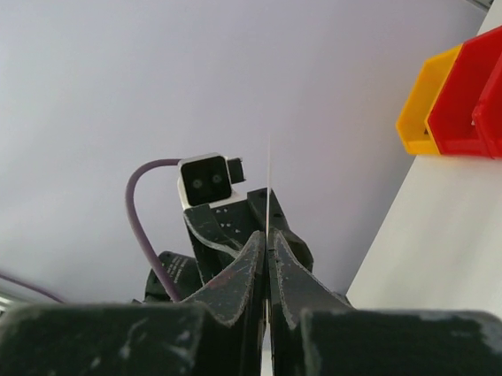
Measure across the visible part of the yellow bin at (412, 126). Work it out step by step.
Actual size: about 19.1 cm
Opposite edges: (414, 154), (434, 56)
Size in pixels = sqrt((434 - 414)^2 + (154 - 56)^2) = 100 px
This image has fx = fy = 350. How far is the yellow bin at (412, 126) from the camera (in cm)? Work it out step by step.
Distance from the camera = focal length * actual size / size in pixels = 350 * 19.1 / 100 = 66.9 cm
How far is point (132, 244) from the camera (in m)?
0.758
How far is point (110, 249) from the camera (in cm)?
75.4
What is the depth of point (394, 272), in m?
0.618
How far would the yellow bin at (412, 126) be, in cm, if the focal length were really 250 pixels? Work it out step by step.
Distance from the camera = focal length * actual size / size in pixels = 250 * 19.1 / 100 = 47.8 cm
